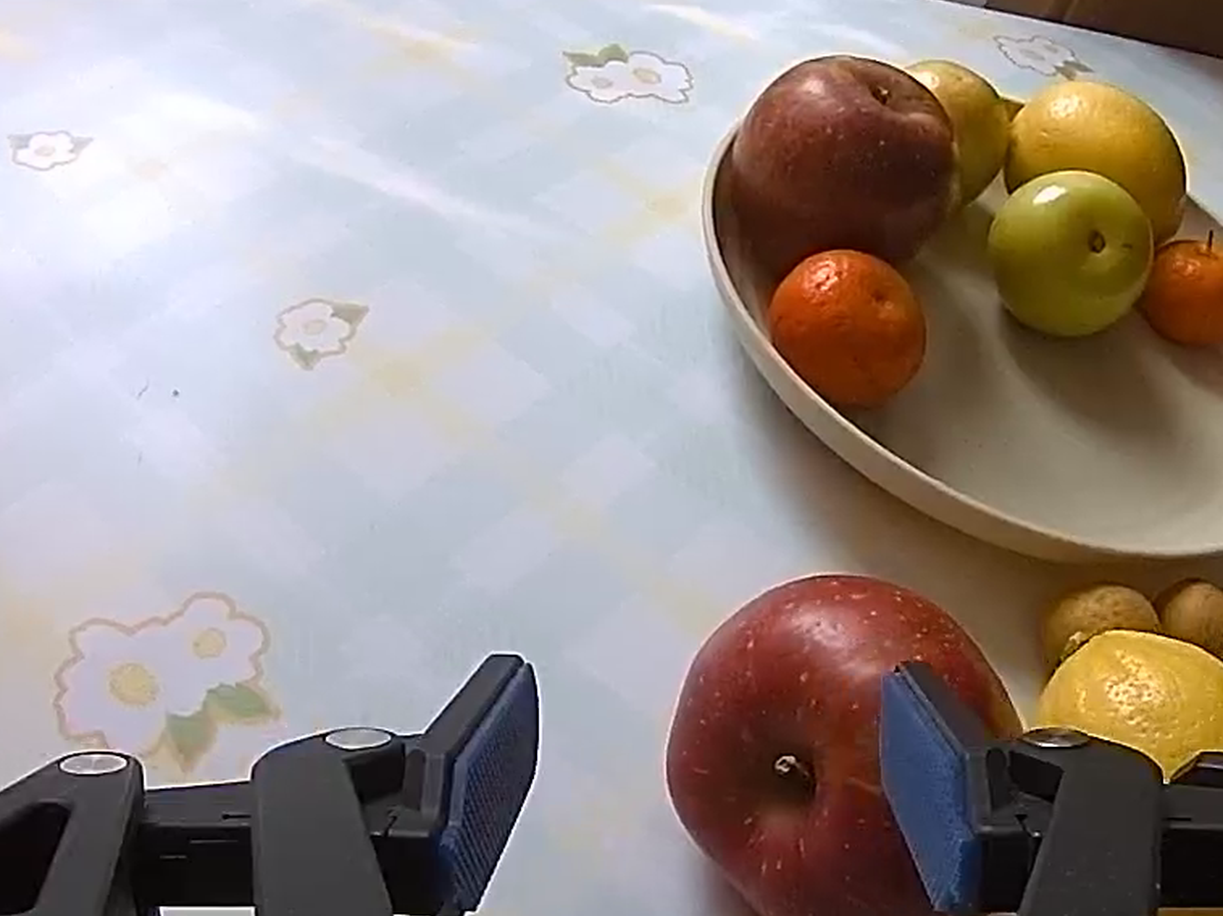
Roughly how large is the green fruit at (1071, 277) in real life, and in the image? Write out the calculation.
Actual span: about 4.6 cm
Edges: (1071, 173), (1071, 336)
Span in pixels = 336 - 173 = 163 px
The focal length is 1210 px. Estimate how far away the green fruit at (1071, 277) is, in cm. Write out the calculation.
Depth = focal length * actual span / span in pixels = 1210 * 4.6 / 163 = 34.1 cm
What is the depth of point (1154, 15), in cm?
57.6
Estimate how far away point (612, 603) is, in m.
0.256
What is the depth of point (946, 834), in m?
0.113
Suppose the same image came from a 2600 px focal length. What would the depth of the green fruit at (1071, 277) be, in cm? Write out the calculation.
Depth = focal length * actual span / span in pixels = 2600 * 4.6 / 163 = 73.4 cm
